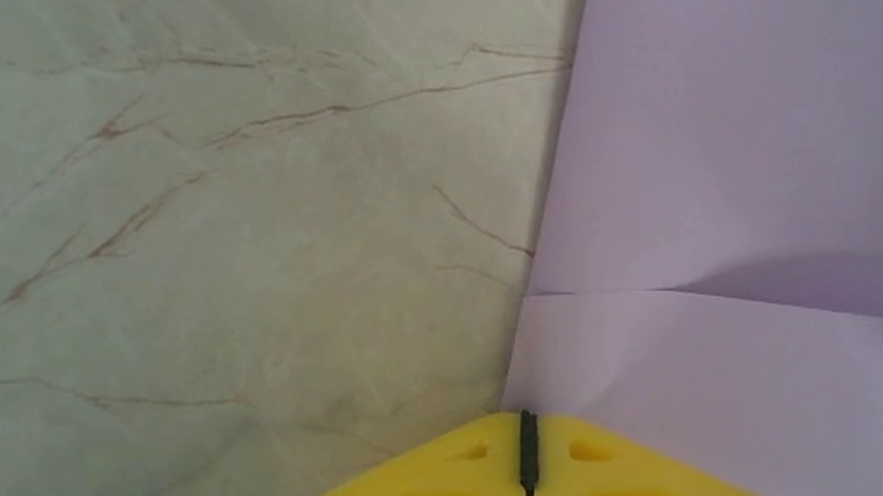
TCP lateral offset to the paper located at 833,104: Right by 1.8in
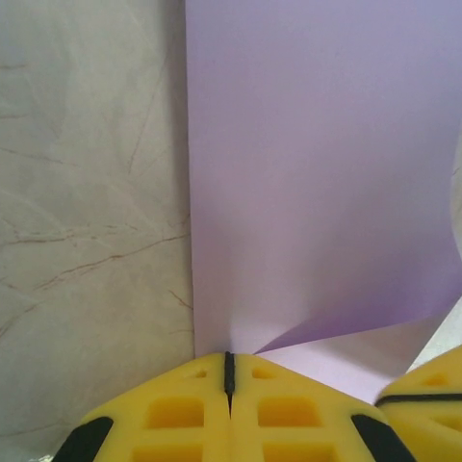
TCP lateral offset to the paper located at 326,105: Right by 0.9in
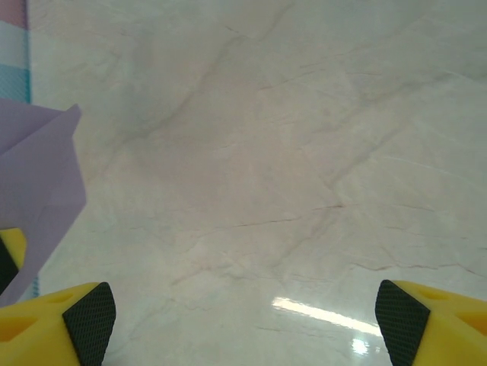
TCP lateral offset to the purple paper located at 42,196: Left by 7.5in
